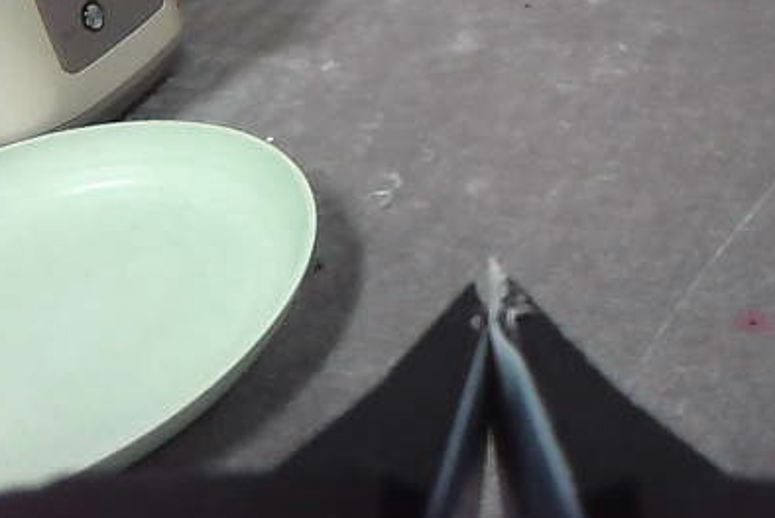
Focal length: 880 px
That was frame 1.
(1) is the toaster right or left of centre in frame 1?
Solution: left
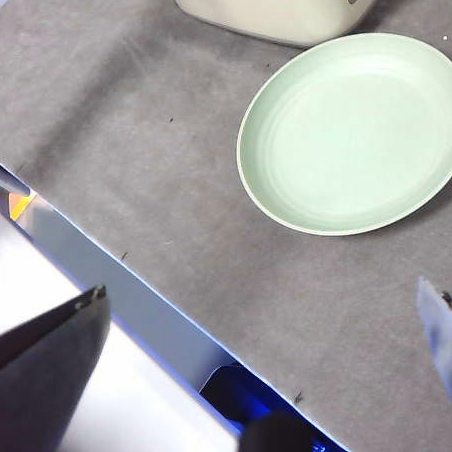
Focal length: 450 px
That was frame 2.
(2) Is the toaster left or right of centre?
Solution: right
